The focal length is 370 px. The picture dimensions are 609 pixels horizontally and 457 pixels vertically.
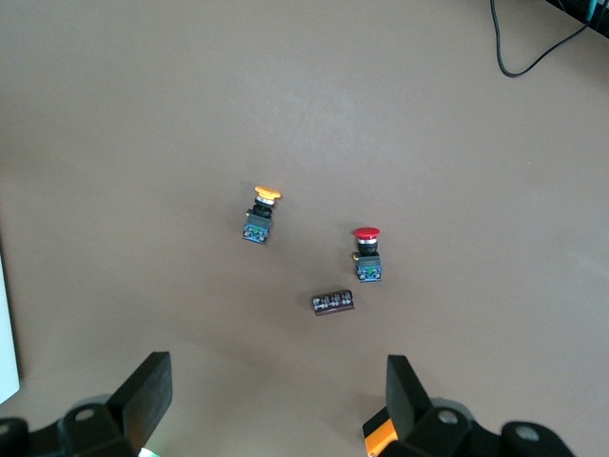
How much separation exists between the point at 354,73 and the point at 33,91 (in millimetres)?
475

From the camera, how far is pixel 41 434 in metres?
0.105

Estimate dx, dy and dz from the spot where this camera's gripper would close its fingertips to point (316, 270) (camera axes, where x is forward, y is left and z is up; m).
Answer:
(0.416, -0.026, -0.004)

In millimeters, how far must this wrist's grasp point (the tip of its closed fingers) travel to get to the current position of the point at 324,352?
462

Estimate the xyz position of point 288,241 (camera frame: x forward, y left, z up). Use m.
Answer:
(0.573, 0.028, -0.018)

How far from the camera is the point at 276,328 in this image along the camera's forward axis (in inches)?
23.47

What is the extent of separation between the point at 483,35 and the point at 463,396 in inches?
22.19

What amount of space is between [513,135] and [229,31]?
1.451ft

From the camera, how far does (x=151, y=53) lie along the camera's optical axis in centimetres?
53.2

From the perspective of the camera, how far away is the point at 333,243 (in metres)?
0.572

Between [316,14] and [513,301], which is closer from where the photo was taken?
[316,14]

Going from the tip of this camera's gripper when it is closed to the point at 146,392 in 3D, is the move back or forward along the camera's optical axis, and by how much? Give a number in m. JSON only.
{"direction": "back", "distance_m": 0.038}

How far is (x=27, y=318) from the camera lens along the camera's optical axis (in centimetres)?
60.1

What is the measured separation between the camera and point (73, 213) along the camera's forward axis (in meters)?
0.571

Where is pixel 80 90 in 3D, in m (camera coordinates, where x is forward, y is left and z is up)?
(0.541, 0.336, 0.206)

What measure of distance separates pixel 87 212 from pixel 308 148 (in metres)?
0.360

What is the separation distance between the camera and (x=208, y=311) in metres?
0.593

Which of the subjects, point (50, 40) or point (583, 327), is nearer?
point (50, 40)

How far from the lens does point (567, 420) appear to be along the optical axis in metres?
0.617

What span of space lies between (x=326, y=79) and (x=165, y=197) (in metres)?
0.301

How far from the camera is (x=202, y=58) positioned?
532 mm

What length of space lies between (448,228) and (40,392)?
2.397 ft

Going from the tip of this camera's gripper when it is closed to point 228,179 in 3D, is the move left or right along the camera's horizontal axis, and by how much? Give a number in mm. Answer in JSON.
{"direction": "left", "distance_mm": 107}

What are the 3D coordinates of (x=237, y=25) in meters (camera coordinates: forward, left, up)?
(0.524, 0.099, 0.293)

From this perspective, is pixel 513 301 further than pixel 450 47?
Yes
